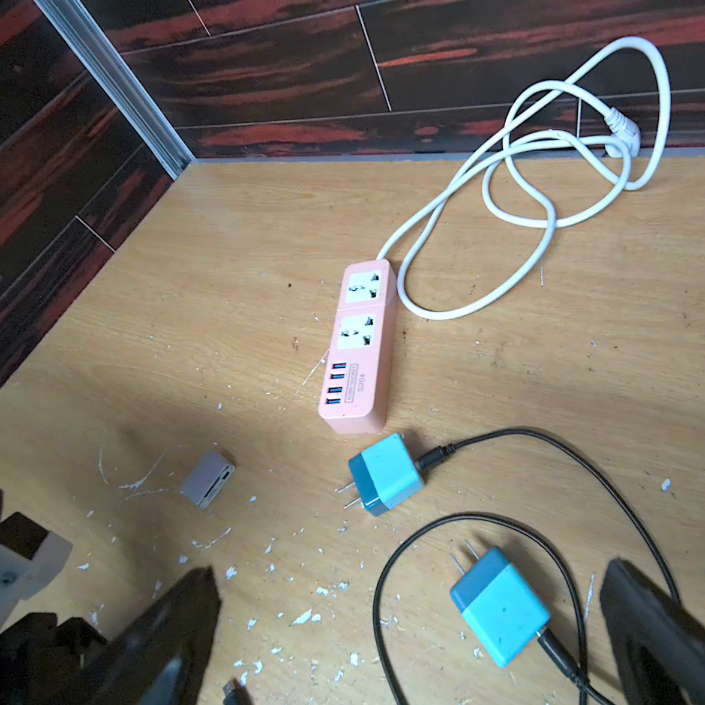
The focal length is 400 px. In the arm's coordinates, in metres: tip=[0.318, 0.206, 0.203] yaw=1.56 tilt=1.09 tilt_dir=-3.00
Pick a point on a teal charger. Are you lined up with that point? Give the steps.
Teal charger: at (500, 615)
Going straight down, the gripper lands at: (484, 628)
Error right in the picture ≈ 0.010 m
Error up in the picture ≈ 0.006 m
Picture right, in the arm's axes = (cos(yaw), sin(yaw)) = (cos(1.56), sin(1.56)) = (0.011, 1.000)
Picture up, in the arm's axes = (-sin(yaw), cos(yaw)) = (-1.000, 0.011)
Move = error right · picture right + error up · picture up = 0.010 · (0.011, 1.000) + 0.006 · (-1.000, 0.011) = (-0.006, 0.010) m
Target = tip + move = (0.318, 0.206) + (-0.006, 0.010) = (0.312, 0.216) m
Length of the move = √((-0.006)² + 0.010²) = 0.012 m
Lined up (within 0.02 m)? 0.012 < 0.02, so yes
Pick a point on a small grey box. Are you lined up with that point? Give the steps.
Small grey box: at (208, 477)
Going straight down, the gripper lands at: (484, 628)
Error right in the picture ≈ -0.230 m
Error up in the picture ≈ 0.107 m
Picture right, in the arm's axes = (cos(yaw), sin(yaw)) = (cos(1.56), sin(1.56)) = (0.011, 1.000)
Picture up, in the arm's axes = (-sin(yaw), cos(yaw)) = (-1.000, 0.011)
Move = error right · picture right + error up · picture up = -0.230 · (0.011, 1.000) + 0.107 · (-1.000, 0.011) = (-0.110, -0.229) m
Target = tip + move = (0.318, 0.206) + (-0.110, -0.229) = (0.208, -0.023) m
Length of the move = √((-0.110)² + (-0.229)²) = 0.254 m
Lined up (within 0.02 m)? 0.254 ≥ 0.02, so no
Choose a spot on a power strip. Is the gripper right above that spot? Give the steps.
Power strip: at (360, 349)
Going straight down, the gripper lands at: (484, 628)
Error right in the picture ≈ -0.083 m
Error up in the picture ≈ 0.191 m
Picture right, in the arm's axes = (cos(yaw), sin(yaw)) = (cos(1.56), sin(1.56)) = (0.011, 1.000)
Picture up, in the arm's axes = (-sin(yaw), cos(yaw)) = (-1.000, 0.011)
Move = error right · picture right + error up · picture up = -0.083 · (0.011, 1.000) + 0.191 · (-1.000, 0.011) = (-0.192, -0.081) m
Target = tip + move = (0.318, 0.206) + (-0.192, -0.081) = (0.126, 0.125) m
Length of the move = √((-0.192)² + (-0.081)²) = 0.208 m
Lined up (within 0.02 m)? 0.208 ≥ 0.02, so no
